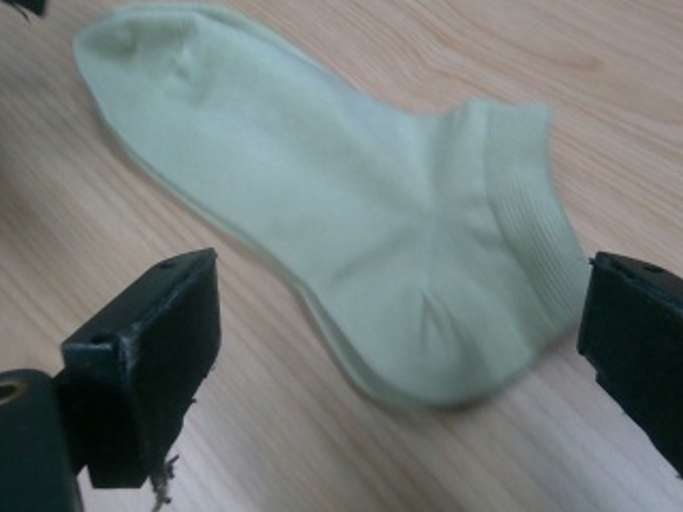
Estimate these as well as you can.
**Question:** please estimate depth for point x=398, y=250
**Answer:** approximately 146mm

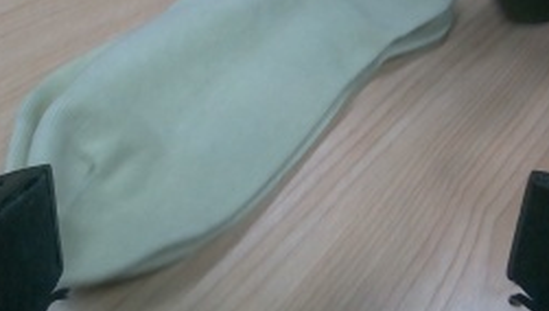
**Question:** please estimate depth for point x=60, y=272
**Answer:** approximately 85mm

